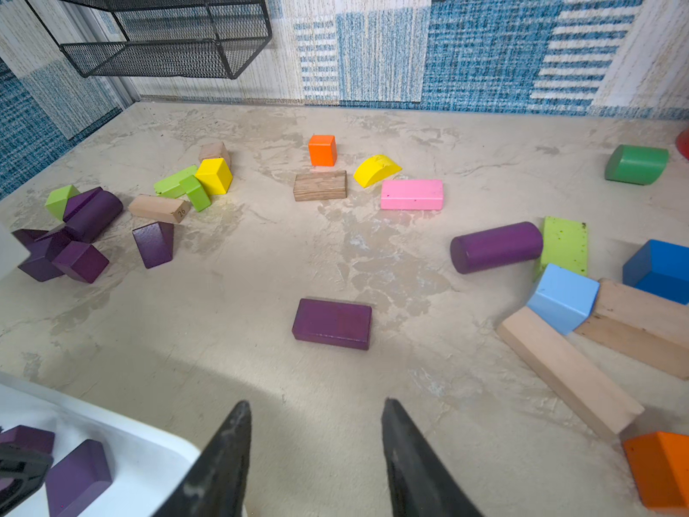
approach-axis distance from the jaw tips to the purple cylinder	0.147m
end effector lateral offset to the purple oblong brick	right by 0.009m
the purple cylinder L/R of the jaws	right
